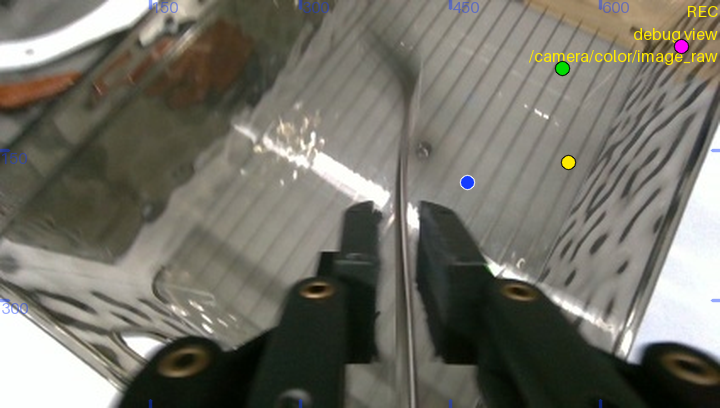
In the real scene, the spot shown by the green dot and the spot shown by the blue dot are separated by 8.5 centimeters, point to point.
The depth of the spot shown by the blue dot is 18.0 centimeters.
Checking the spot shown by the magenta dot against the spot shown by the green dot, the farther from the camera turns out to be the spot shown by the green dot.
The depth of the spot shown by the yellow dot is 17.9 centimeters.
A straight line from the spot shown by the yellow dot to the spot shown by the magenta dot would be 6.8 centimeters long.
